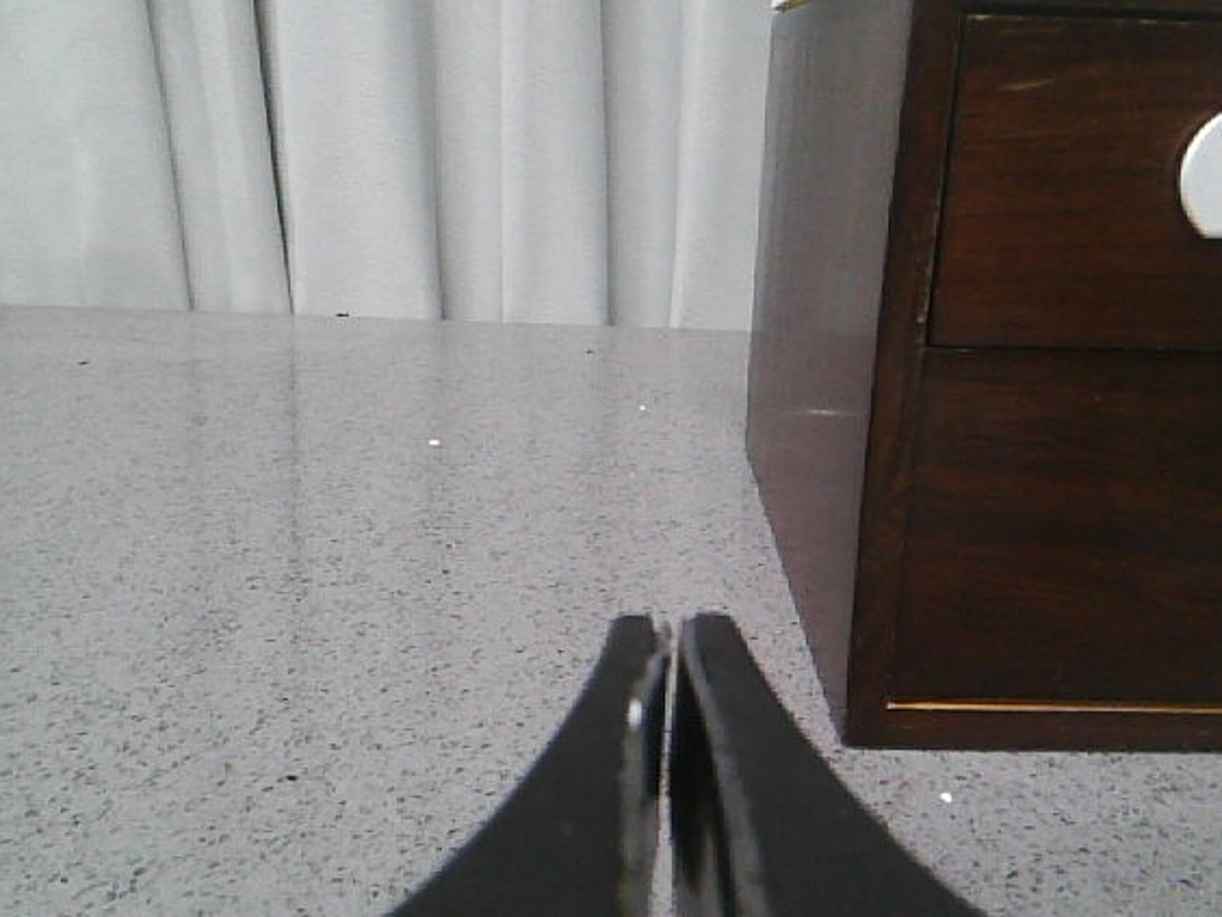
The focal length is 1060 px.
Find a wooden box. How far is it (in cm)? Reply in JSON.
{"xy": [1058, 421], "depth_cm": 28.0}
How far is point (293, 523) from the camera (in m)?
0.439
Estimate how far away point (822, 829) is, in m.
0.074
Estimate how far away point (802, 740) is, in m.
0.087
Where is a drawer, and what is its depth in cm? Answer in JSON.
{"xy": [1069, 248], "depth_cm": 26.7}
